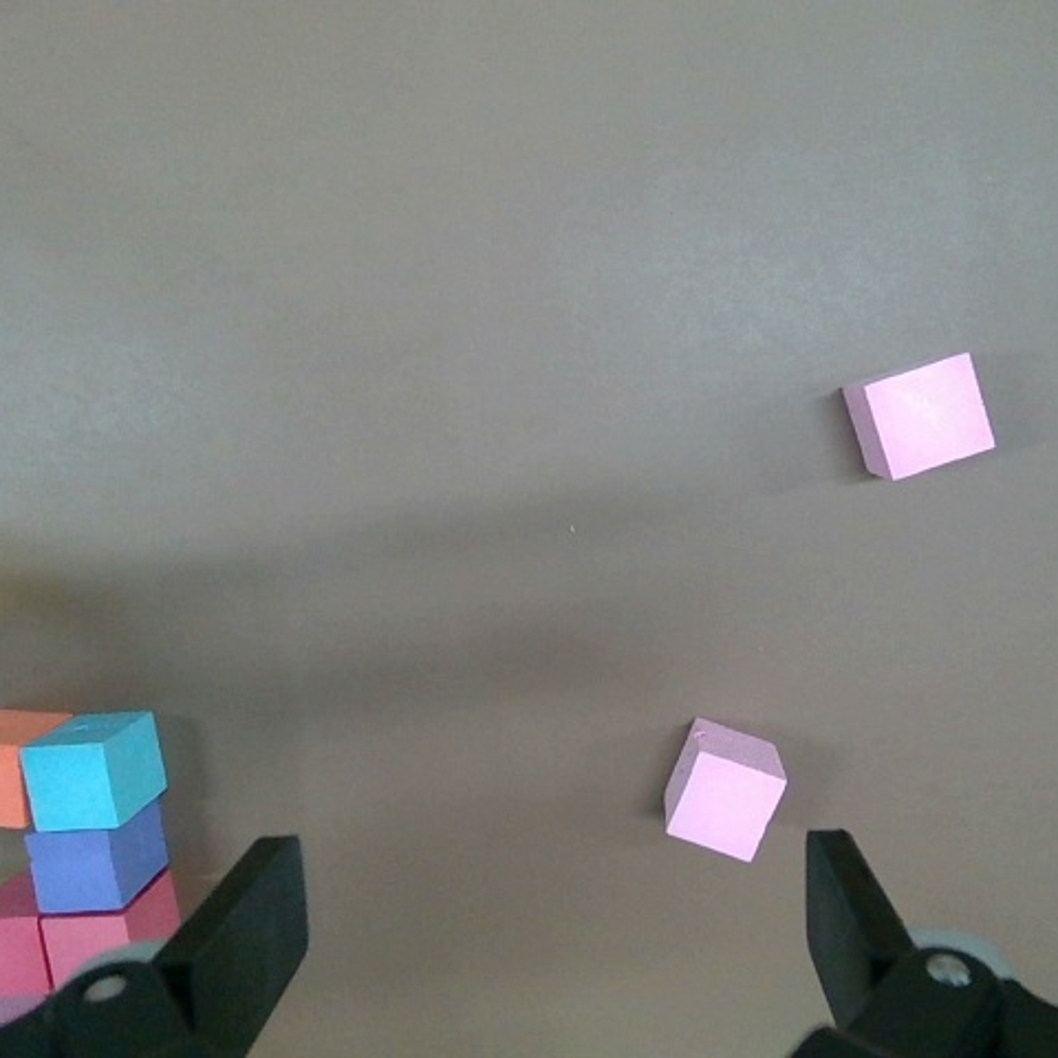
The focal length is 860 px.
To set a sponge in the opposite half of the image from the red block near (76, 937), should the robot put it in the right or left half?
Right.

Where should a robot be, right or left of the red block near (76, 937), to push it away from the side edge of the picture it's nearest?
Left.

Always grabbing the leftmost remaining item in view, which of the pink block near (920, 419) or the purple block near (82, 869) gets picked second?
The pink block.

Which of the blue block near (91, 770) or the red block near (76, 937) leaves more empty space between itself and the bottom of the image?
The blue block.

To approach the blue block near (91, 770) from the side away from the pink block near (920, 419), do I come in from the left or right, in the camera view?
Left.

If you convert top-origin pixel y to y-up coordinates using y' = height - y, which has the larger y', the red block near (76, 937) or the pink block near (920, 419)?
The pink block.

